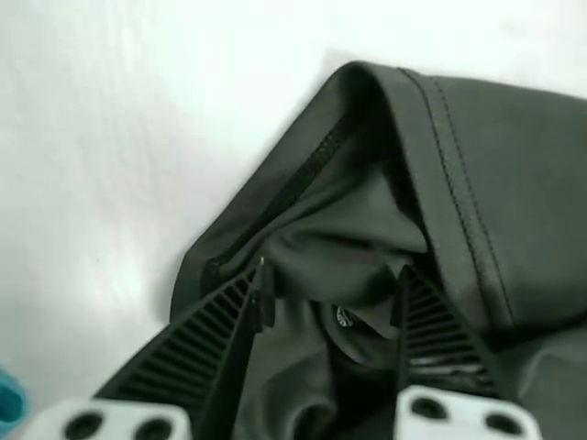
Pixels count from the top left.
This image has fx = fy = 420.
### What distance is the spot at pixel x=66, y=321 from the camera at?
[A] 15 cm [B] 40 cm [C] 9 cm [D] 25 cm
A

### camera to the spot at pixel x=159, y=119 distance pls
[A] 13 cm [B] 18 cm
A

### What distance separates the spot at pixel x=66, y=321 from the spot at pixel x=118, y=357?
[A] 2 cm [B] 4 cm
A

### Is the camera more than 10 cm away from the spot at pixel x=118, y=357?
[A] Yes [B] No
A

### Length of the straight line joining the spot at pixel x=304, y=203 and the spot at pixel x=420, y=49?
[A] 6 cm [B] 3 cm
A

### i need the depth for the spot at pixel x=390, y=205
[A] 6 cm [B] 4 cm [C] 21 cm [D] 12 cm
D

### Depth to the spot at pixel x=420, y=49, please.
[A] 12 cm [B] 27 cm
A

### Work out how far the spot at pixel x=25, y=140 is from the camera's viewpoint.
[A] 13 cm [B] 22 cm
A

